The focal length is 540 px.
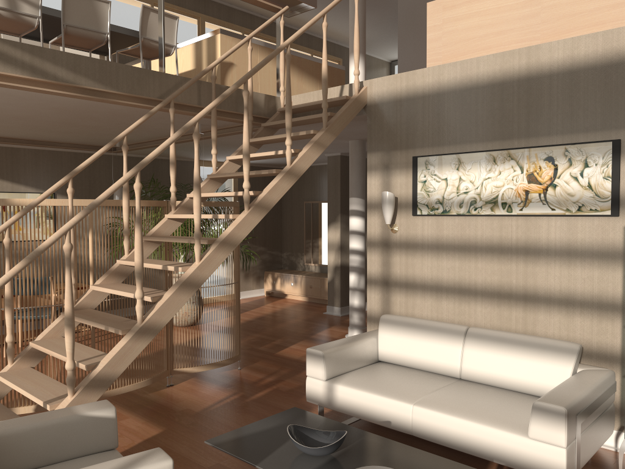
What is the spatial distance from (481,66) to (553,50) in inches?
20.5

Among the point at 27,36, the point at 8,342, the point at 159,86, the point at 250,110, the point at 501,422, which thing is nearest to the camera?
the point at 501,422

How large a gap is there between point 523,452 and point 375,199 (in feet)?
8.17

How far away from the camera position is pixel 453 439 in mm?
3073

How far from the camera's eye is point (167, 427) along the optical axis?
153 inches

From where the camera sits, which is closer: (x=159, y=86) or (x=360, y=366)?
(x=360, y=366)

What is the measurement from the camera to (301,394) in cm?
458

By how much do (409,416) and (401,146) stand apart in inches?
88.4

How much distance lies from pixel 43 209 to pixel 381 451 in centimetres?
601

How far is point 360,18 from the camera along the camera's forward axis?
643 cm

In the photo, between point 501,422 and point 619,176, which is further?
point 619,176

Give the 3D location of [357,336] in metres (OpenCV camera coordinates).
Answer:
(0.35, 0.79, 4.19)

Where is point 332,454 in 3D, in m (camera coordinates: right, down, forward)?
(0.10, 1.13, 2.77)

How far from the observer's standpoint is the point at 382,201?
178 inches

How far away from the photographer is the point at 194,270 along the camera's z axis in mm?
3490

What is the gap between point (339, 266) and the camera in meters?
8.01

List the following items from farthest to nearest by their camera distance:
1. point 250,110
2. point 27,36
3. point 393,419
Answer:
point 27,36
point 250,110
point 393,419

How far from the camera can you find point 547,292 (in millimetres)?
3781

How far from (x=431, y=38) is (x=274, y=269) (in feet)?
21.0

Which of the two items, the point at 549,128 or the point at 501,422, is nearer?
the point at 501,422

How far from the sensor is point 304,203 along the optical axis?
991cm

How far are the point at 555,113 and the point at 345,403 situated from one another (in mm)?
2425

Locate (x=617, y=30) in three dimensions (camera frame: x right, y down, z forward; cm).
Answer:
(194, -129, 343)
